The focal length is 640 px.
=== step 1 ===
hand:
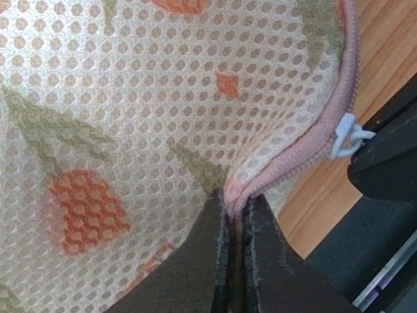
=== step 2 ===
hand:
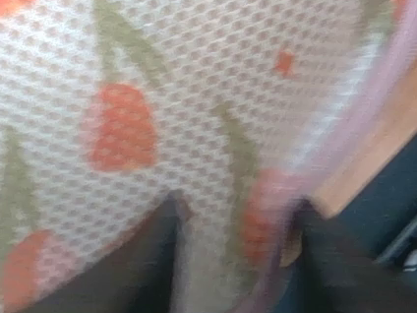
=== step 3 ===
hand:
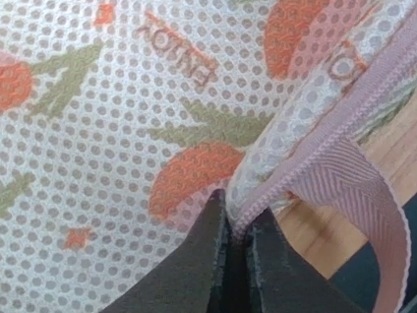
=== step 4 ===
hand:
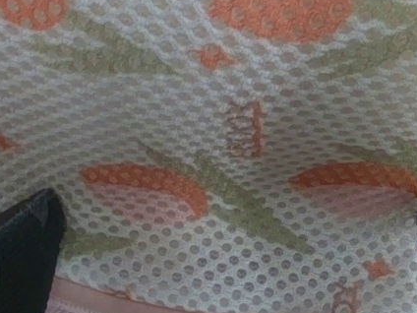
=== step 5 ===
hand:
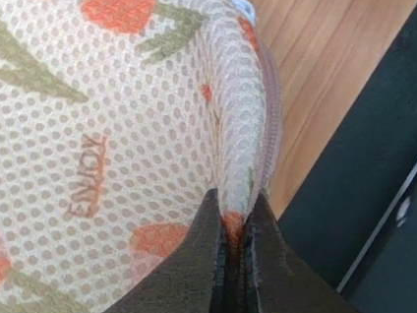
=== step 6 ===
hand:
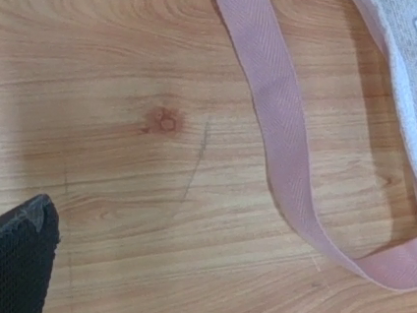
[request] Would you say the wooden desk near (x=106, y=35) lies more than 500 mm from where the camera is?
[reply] Nope
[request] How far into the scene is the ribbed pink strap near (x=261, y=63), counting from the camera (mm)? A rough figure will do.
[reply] 258 mm
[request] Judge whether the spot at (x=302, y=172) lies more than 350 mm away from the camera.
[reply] Nope
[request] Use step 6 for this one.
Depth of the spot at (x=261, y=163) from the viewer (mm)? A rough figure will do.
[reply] 263 mm
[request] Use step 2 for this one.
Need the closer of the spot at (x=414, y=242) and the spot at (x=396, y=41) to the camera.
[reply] The spot at (x=396, y=41)
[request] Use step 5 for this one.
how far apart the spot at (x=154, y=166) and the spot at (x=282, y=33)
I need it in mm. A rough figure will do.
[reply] 59 mm
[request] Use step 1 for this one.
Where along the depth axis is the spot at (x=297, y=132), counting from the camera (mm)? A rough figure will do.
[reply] 135 mm
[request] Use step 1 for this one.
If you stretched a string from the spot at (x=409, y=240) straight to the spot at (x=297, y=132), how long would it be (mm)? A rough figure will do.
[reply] 75 mm
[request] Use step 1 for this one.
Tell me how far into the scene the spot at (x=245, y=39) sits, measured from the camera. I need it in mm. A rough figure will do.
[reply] 138 mm
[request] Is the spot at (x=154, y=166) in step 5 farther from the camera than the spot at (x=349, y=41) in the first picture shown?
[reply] Yep
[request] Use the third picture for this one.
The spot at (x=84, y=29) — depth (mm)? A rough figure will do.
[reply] 159 mm
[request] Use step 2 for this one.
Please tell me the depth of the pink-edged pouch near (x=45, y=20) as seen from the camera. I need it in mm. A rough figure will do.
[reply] 136 mm
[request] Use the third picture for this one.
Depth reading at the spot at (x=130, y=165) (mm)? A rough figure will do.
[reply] 157 mm
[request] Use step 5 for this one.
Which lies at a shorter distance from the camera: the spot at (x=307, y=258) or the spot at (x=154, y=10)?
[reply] The spot at (x=154, y=10)
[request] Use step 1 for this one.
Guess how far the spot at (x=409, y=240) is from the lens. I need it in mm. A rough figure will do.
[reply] 190 mm
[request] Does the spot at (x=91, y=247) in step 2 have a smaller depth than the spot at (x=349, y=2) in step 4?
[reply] Nope
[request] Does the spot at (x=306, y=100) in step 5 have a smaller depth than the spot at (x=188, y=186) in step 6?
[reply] Yep
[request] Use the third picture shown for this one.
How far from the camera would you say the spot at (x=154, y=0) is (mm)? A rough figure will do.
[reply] 154 mm
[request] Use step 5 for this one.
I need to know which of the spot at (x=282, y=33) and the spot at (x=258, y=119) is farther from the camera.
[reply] The spot at (x=282, y=33)
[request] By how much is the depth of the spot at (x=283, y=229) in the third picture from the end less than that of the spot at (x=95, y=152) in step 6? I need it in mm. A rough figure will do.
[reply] 102 mm
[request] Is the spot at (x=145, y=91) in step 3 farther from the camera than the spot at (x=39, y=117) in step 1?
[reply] Yep
